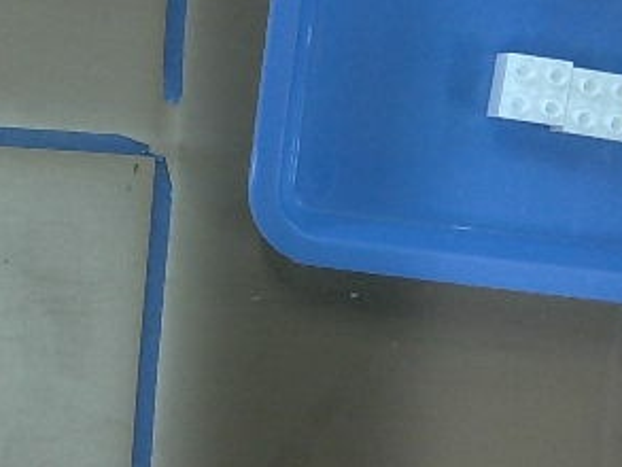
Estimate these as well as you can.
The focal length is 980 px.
Range to the spot at pixel (417,39)?
Options: 261 mm | 506 mm
Answer:
506 mm
How far away from the viewer does the spot at pixel (92,119) sit?
Options: 495 mm | 294 mm | 834 mm
Answer:
495 mm
What's the straight distance from the spot at pixel (92,119) over to the spot at pixel (440,247)?
Options: 71 mm | 300 mm | 186 mm | 115 mm
Answer:
186 mm
Range to the spot at pixel (533,304)?
Options: 534 mm | 831 mm
Answer:
534 mm
Can you tell how far the spot at pixel (440,247) is from the camera?
Options: 325 mm | 500 mm | 211 mm
Answer:
500 mm
Say the depth of the spot at pixel (209,457).
Options: 527 mm | 3344 mm | 976 mm | 1807 mm
Answer:
527 mm
